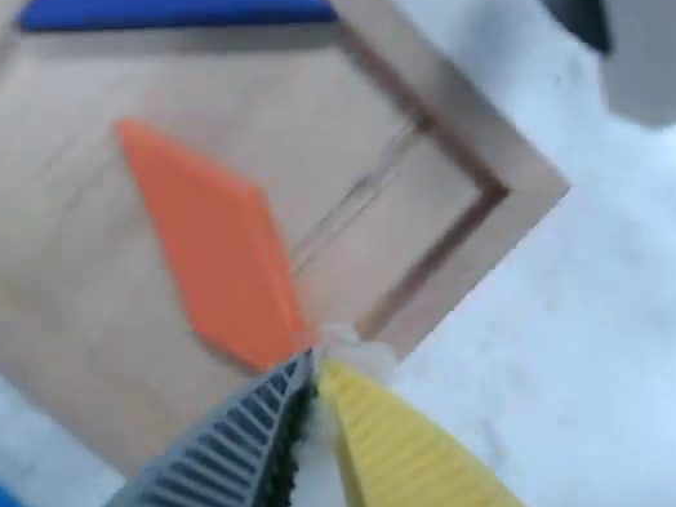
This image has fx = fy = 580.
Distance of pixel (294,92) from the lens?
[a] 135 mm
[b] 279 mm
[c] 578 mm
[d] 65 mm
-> [a] 135 mm
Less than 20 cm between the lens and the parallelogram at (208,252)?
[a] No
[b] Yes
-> [b] Yes
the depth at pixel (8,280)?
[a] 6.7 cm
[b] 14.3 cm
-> [b] 14.3 cm
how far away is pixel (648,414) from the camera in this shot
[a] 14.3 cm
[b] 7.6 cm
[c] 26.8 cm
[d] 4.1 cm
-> [a] 14.3 cm
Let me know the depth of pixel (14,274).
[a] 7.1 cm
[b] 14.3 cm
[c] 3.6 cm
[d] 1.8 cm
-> [b] 14.3 cm
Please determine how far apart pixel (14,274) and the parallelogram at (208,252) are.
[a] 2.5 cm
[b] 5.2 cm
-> [b] 5.2 cm
